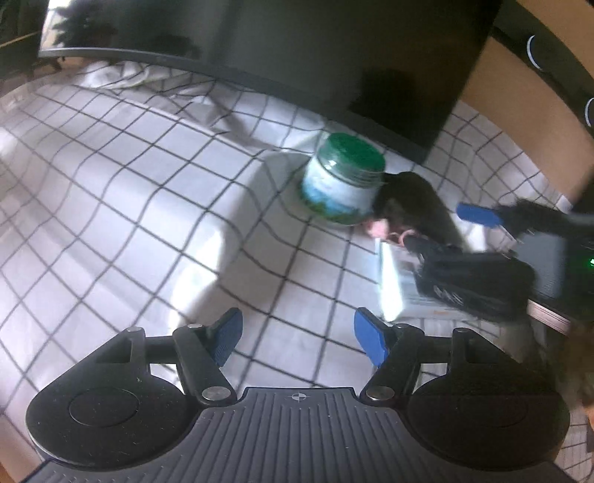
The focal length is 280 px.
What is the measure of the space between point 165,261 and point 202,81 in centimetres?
32.1

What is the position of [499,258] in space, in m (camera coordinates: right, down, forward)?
(0.139, 0.008, 0.156)

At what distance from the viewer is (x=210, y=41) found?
261 mm

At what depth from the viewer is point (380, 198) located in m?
0.273

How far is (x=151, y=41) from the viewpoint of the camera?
0.879 ft

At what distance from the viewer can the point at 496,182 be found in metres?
0.372

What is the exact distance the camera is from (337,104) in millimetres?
278

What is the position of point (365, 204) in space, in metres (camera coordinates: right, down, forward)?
(0.067, -0.044, 0.275)

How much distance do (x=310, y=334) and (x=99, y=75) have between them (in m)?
0.539

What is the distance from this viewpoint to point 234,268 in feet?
0.717

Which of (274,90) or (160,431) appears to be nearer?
(160,431)

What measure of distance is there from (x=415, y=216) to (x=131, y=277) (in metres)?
0.269

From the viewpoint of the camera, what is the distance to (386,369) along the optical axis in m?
0.072

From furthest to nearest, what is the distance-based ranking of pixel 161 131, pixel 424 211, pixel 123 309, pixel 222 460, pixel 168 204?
pixel 424 211 > pixel 161 131 > pixel 168 204 > pixel 123 309 > pixel 222 460

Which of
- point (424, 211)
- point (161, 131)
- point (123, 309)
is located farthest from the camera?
point (424, 211)

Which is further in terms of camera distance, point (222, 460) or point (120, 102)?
point (120, 102)

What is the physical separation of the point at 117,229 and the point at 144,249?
3.5cm

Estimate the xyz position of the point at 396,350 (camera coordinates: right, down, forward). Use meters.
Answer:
(0.031, 0.033, 0.081)

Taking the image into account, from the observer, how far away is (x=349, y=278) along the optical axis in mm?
262

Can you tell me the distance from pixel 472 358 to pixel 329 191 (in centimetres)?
21.6

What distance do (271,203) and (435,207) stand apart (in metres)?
0.183

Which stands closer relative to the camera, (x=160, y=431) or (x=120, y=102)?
(x=160, y=431)

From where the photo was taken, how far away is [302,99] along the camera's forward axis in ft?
0.934
